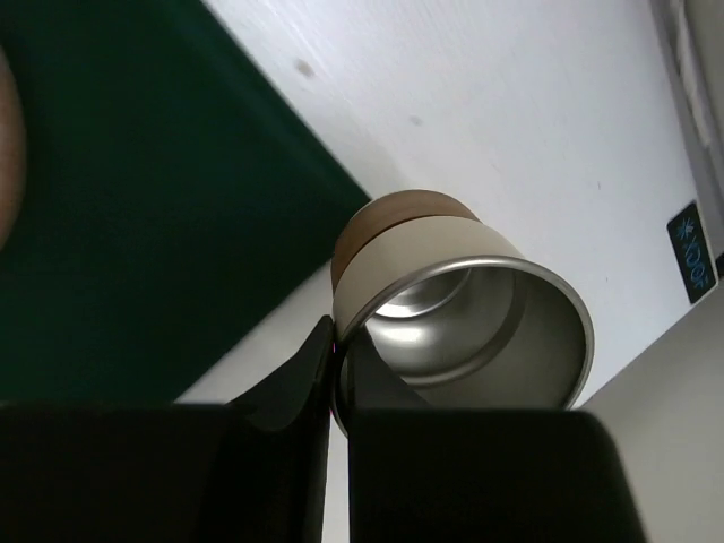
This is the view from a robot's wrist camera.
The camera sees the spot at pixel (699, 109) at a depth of 14 inches.
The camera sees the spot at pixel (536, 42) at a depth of 11 inches.
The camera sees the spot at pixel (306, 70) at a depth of 10 inches.
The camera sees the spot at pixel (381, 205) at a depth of 7 inches.
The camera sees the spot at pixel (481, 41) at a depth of 11 inches.
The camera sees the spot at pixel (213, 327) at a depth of 11 inches.
